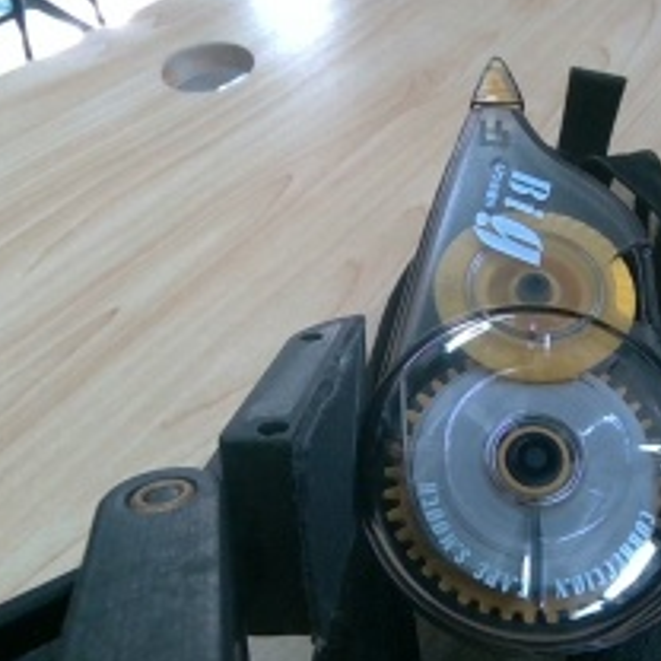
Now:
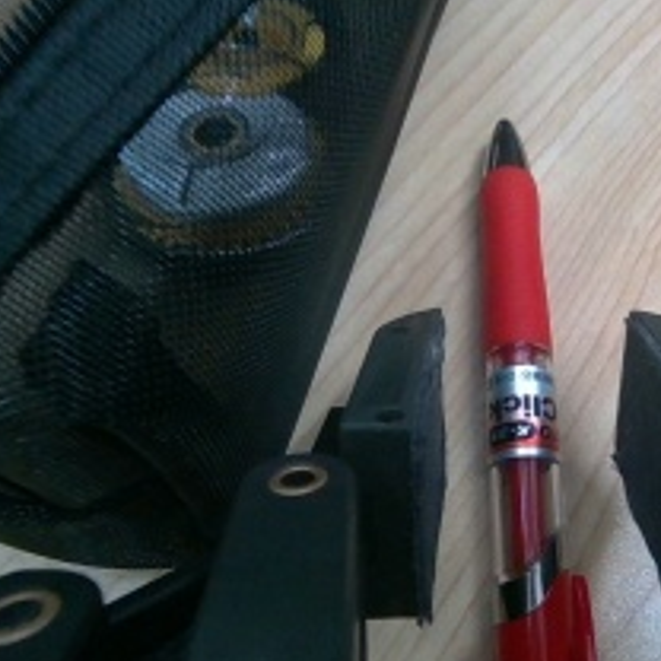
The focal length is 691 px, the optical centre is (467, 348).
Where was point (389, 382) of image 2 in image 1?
on the gripper
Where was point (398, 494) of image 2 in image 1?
on the gripper
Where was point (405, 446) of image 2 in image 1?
on the gripper
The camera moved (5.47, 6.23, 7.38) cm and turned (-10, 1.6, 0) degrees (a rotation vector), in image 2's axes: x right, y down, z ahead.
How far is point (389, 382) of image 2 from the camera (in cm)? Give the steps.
Match in image 1: it moves with the camera, so can't triangulate
Estimated depth ≈ 8.0 cm
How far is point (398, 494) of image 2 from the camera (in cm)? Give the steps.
Match in image 1: it moves with the camera, so can't triangulate
Estimated depth ≈ 7.3 cm
